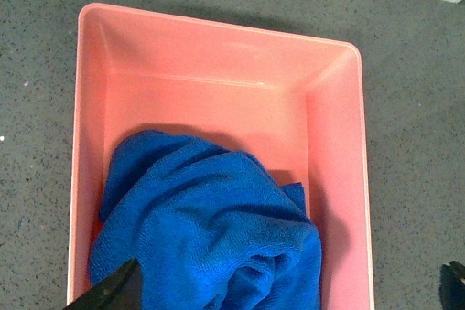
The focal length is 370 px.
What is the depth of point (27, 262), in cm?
33.1
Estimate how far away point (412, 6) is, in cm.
53.2
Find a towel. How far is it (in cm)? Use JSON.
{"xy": [223, 240], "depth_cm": 31.4}
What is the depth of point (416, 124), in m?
0.502
